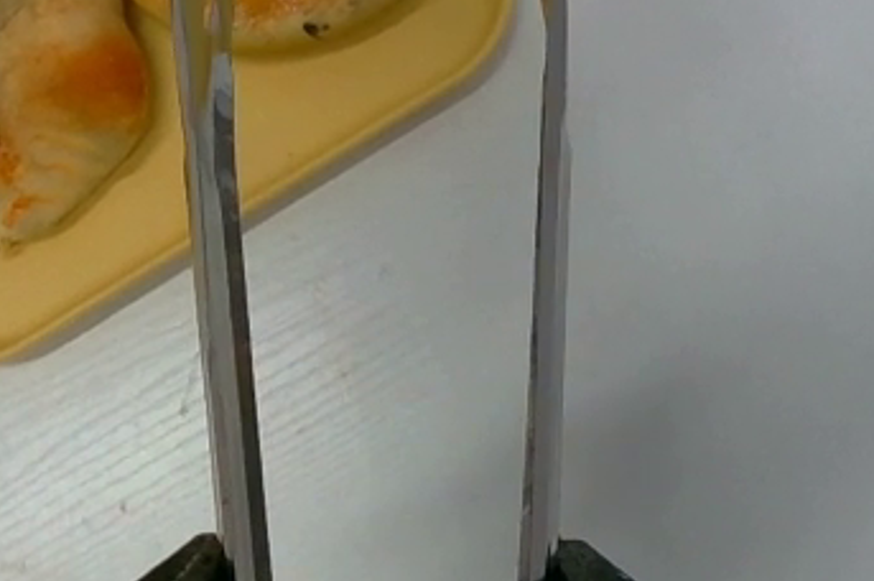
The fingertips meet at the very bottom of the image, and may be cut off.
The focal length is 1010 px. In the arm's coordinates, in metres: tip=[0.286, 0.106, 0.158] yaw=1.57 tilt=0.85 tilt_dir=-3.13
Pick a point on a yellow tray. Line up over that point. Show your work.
Yellow tray: pixel (312, 110)
Going straight down, the gripper lands at: (399, 482)
Gap right in the image ≈ -0.026 m
Gap up in the image ≈ 0.113 m
Image right, in the arm's axes = (cos(yaw), sin(yaw)) = (cos(1.57), sin(1.57)) = (0.001, 1.000)
Image up, in the arm's axes = (-sin(yaw), cos(yaw)) = (-1.000, 0.001)
Move = gap right × image right + gap up × image up = -0.026 × (0.001, 1.000) + 0.113 × (-1.000, 0.001) = (-0.113, -0.026) m
Goal = tip + move = (0.286, 0.106) + (-0.113, -0.026) = (0.173, 0.080) m
Length of the move = √((-0.113)² + (-0.026)²) = 0.116 m
Already lined up (within 0.02 m)? 0.116 ≥ 0.02, so no
